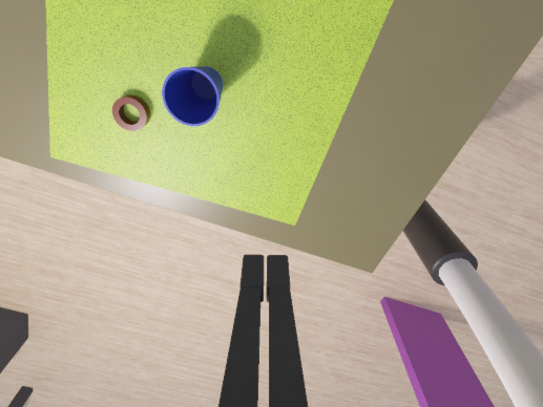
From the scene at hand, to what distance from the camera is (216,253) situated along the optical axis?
1.53 meters

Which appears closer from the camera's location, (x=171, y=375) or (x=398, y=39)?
(x=398, y=39)

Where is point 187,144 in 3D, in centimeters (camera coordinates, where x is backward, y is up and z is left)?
(-52.8, 10.0, 14.1)

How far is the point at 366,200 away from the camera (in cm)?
58.0

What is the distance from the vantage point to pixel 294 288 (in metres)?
1.65

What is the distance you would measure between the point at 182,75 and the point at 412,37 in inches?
12.81

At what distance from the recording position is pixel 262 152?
1.754ft

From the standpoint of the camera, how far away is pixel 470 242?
1.49 meters

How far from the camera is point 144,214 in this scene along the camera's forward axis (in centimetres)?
142.6

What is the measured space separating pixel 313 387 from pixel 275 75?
2162 mm

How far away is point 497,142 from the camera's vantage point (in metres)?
1.25

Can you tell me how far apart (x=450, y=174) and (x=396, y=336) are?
30.46 inches

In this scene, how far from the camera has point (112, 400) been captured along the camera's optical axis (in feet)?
7.16

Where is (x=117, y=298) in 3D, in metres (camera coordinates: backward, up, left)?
(-1.691, -0.512, 0.834)

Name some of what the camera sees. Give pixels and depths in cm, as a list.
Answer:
- cup (192, 94): 47.2 cm

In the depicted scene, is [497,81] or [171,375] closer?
[497,81]

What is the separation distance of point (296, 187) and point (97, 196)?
1.15m
